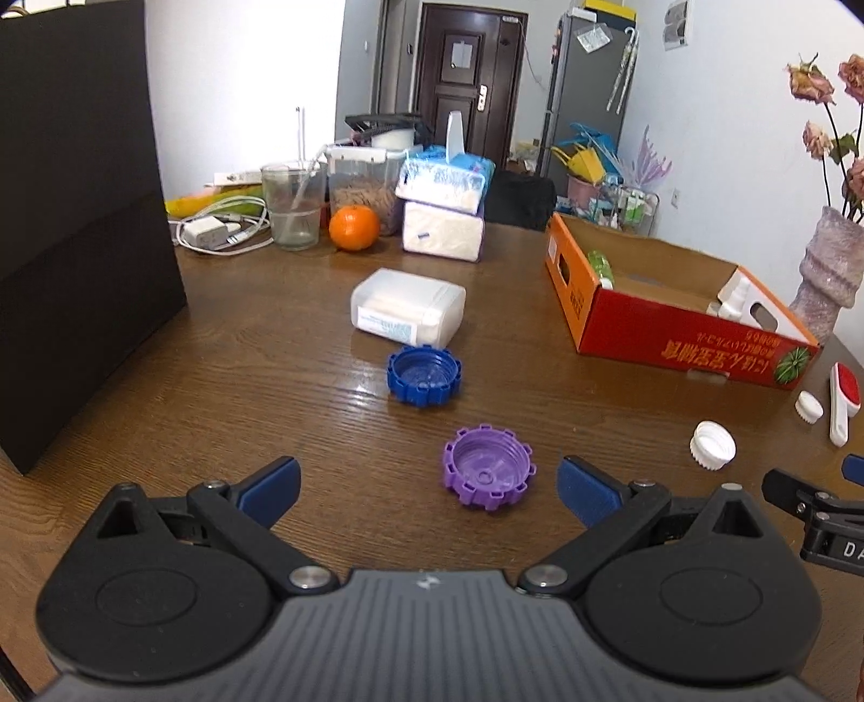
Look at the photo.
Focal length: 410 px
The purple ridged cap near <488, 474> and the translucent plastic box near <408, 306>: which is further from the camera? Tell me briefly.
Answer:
It's the translucent plastic box.
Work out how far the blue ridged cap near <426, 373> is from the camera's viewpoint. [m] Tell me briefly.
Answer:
I'd estimate 0.302 meters.
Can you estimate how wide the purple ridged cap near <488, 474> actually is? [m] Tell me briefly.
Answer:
0.055 meters, roughly.
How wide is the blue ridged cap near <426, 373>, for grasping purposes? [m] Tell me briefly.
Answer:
0.053 meters, roughly.
